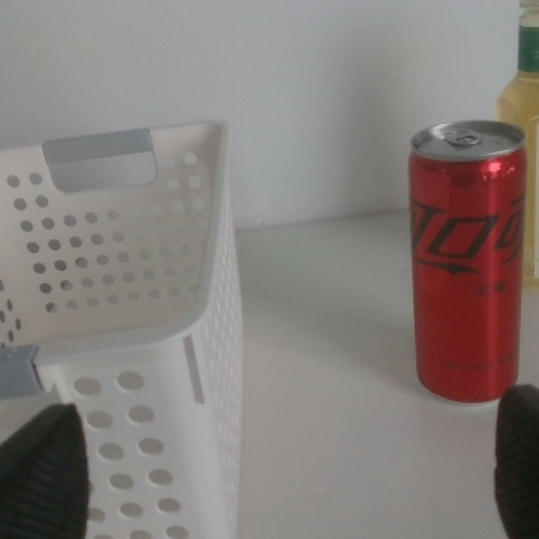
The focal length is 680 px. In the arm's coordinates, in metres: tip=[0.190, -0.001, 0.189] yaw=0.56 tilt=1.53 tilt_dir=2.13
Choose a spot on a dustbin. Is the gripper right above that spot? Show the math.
Dustbin: pixel (23, 301)
Where the gripper would land: below the image
Gap right in the image ≈ -0.199 m
Gap up in the image ≈ 0.345 m
Image right, in the arm's axes = (cos(yaw), sin(yaw)) = (cos(0.56), sin(0.56)) = (0.847, 0.531)
Image up, in the arm's axes = (-sin(yaw), cos(yaw)) = (-0.531, 0.847)
Move = gap right · image right + gap up · image up = -0.199 · (0.847, 0.531) + 0.345 · (-0.531, 0.847) = (-0.352, 0.187) m
Target = tip + move = (0.190, -0.001) + (-0.352, 0.187) = (-0.162, 0.186) m
Distance to move = √((-0.352)² + 0.187²) = 0.399 m
Lined up (within 0.02 m)? 0.399 ≥ 0.02, so no
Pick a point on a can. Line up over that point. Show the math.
Can: pixel (469, 261)
Where the gripper would land: below the image
Gap right in the image ≈ 0.083 m
Gap up in the image ≈ 0.198 m
Image right, in the arm's axes = (cos(yaw), sin(yaw)) = (cos(0.56), sin(0.56)) = (0.847, 0.531)
Image up, in the arm's axes = (-sin(yaw), cos(yaw)) = (-0.531, 0.847)
Move = gap right · image right + gap up · image up = 0.083 · (0.847, 0.531) + 0.198 · (-0.531, 0.847) = (-0.035, 0.212) m
Target = tip + move = (0.190, -0.001) + (-0.035, 0.212) = (0.155, 0.211) m
Distance to move = √((-0.035)² + 0.212²) = 0.215 m
Lined up already (within 0.02 m)? 0.215 ≥ 0.02, so no
